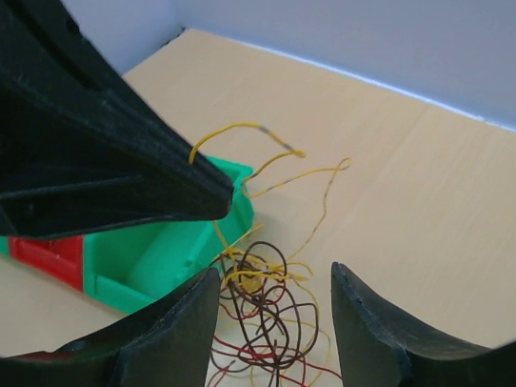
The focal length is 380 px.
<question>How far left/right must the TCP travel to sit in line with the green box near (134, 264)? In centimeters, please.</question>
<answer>17.1 left</answer>
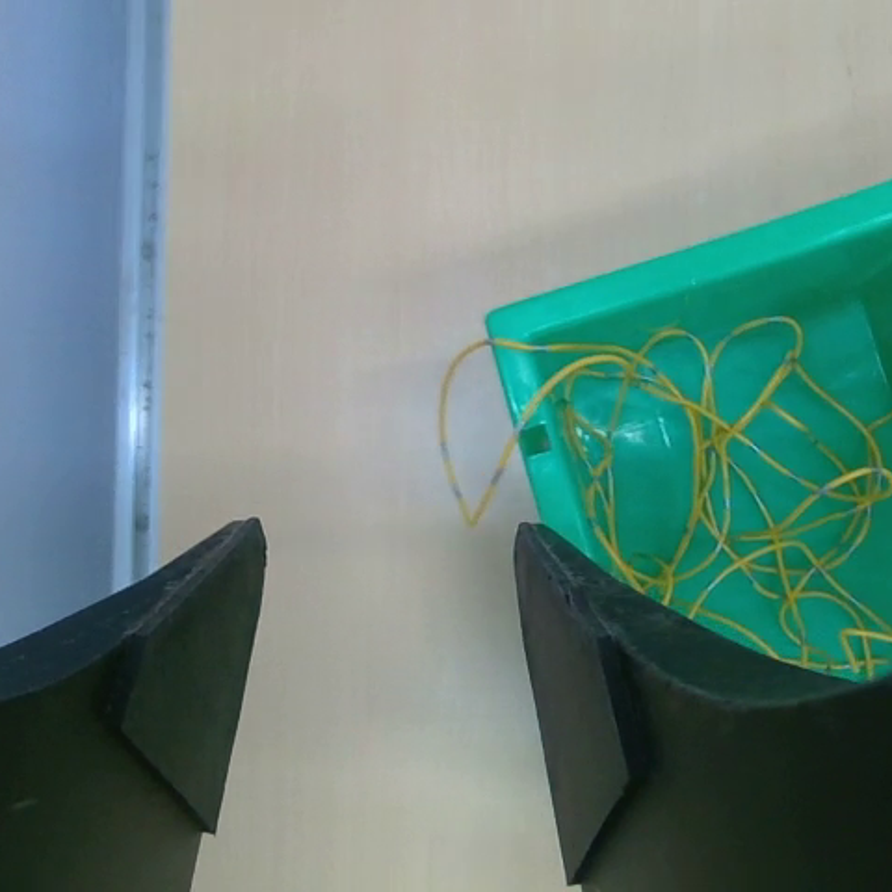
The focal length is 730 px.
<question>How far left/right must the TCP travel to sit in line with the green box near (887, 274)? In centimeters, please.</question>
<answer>13.8 right</answer>
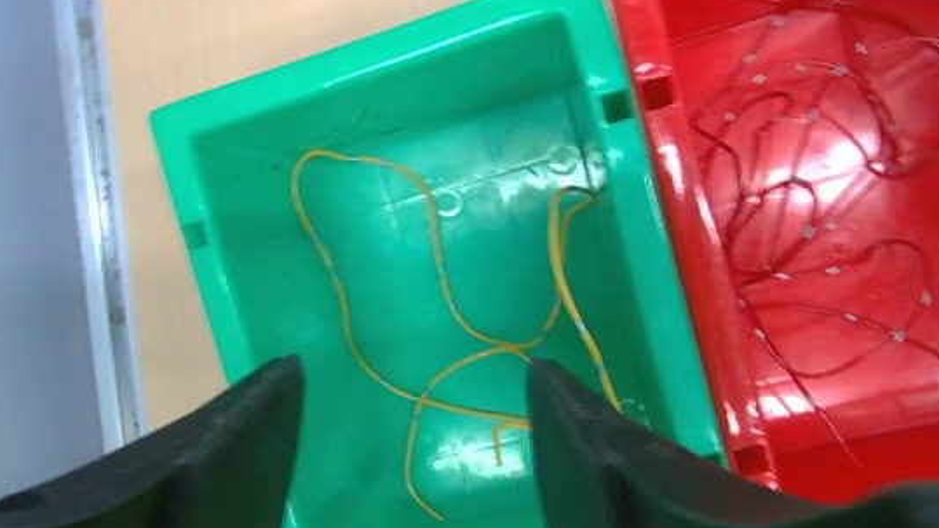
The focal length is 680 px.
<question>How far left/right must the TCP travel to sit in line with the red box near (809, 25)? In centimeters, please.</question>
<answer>12.3 right</answer>
